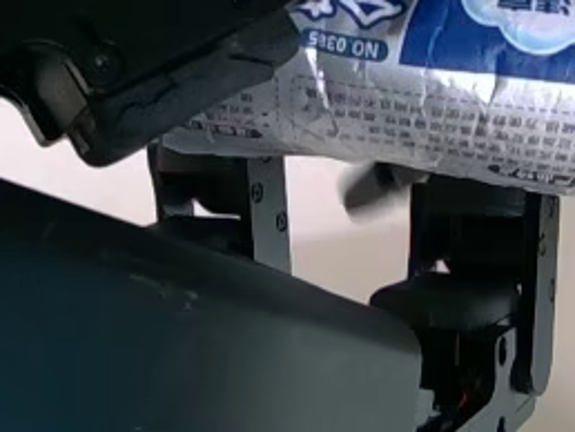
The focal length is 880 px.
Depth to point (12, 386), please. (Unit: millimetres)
around 62 mm
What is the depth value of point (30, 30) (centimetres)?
around 7.1 cm
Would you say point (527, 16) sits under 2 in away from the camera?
no
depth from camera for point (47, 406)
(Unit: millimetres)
around 64 mm
